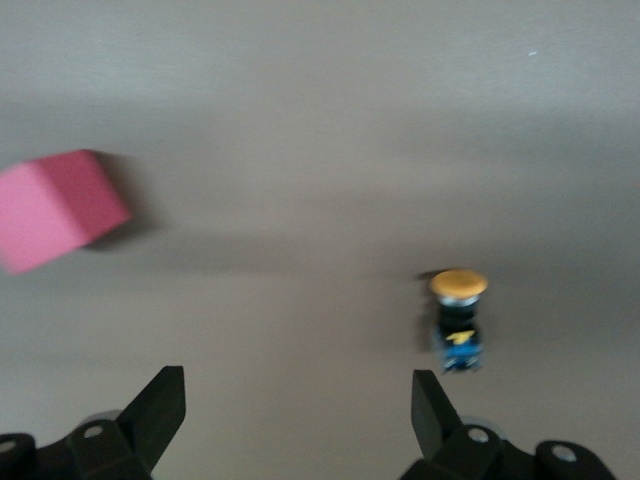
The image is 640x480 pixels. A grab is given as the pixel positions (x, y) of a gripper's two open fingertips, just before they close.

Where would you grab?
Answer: [[422, 316], [485, 314]]

